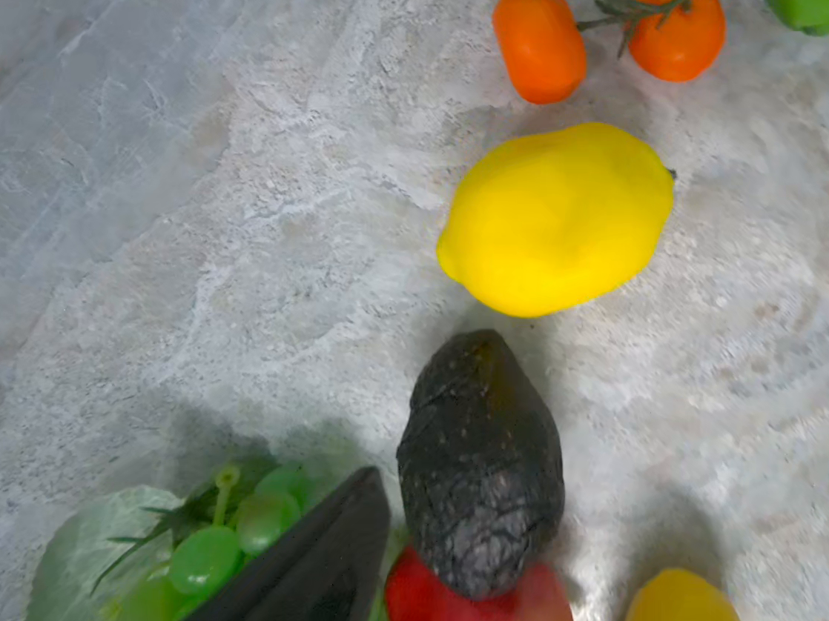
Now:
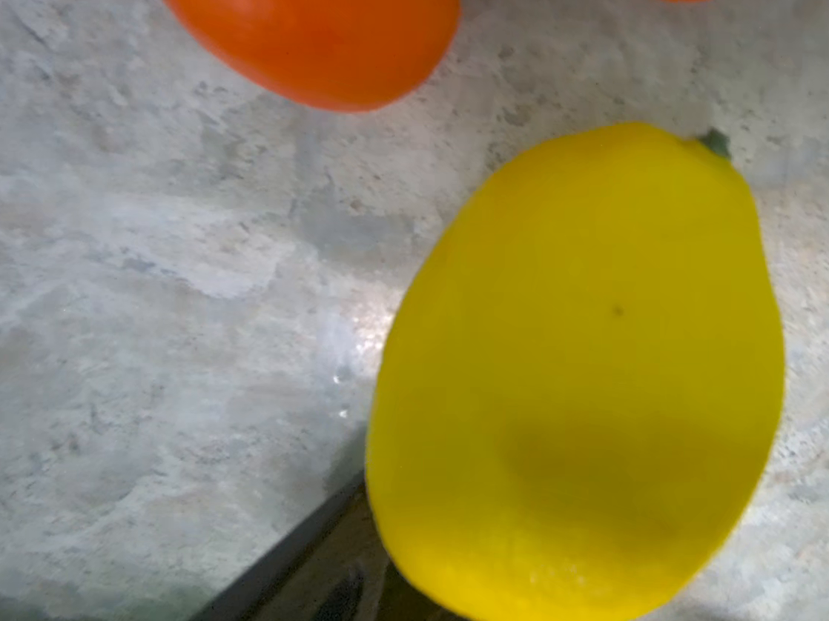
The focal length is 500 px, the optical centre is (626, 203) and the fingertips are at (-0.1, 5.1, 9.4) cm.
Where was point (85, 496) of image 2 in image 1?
[298, 333]
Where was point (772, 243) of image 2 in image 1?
[715, 211]
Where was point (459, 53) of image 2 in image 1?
[573, 97]
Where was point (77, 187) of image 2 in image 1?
[373, 140]
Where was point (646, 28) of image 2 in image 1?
[656, 97]
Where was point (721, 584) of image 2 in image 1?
[687, 462]
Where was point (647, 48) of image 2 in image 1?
[656, 106]
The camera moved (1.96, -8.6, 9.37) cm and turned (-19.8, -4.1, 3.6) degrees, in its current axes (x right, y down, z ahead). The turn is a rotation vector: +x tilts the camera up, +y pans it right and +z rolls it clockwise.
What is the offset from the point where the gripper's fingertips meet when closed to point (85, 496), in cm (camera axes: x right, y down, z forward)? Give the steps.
In image 1: (298, 333)
Lens distortion: small
With the camera's turn undone = (298, 333) rotated by (19.8, 4.1, -3.6) degrees = (360, 173)
Shift in y = 173 − 496 = -323 px
Pixels from centre = 173 − 203 = -30 px
Depth = (focal length × move down − pixels from centre × move ahead) / shift = (500 × (-8.6) − (-30) × 9.37) / (-323) = (-4300 − (-281.1)) / (-323) = -4018.9 / (-323) = 12.4 cm
Right of the camera ≈ -13.5 cm
Down from the camera ≈ 6.8 cm
Offset = (right, down, depth) − fingertips = (-13.5, 6.8, 12.4) − (-0.1, 5.1, 9.4) = (-13.4, 1.7, 3.0) cm
Would closing now pinch that exact spot? no
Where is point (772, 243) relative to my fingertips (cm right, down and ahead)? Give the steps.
In image 1: (715, 211)
Lens distortion: small
With the camera's turn undone = (715, 211) rotated by (19.8, 4.1, -3.6) degrees = (754, 23)
Shift in y = 23 − 243 = -220 px
Pixels from centre = 23 − 203 = -180 px
Depth = (focal length × move down − pixels from centre × move ahead) / shift = (500 × (-8.6) − (-180) × 9.37) / (-220) = (-4300 − (-1686.6)) / (-220) = -2613.4 / (-220) = 11.9 cm
Right of the camera = (x − centre x) × depth / focal length = (772 − 626) × 11.9 / 500 = 3.5 cm
Down from the camera = (y − centre y) × depth / focal length = (243 − 203) × 11.9 / 500 = 1.0 cm
Offset = (right, down, depth) − fingertips = (3.5, 1.0, 11.9) − (-0.1, 5.1, 9.4) = (3.6, -4.1, 2.5) cm
Would closing now pinch that exact spot? no
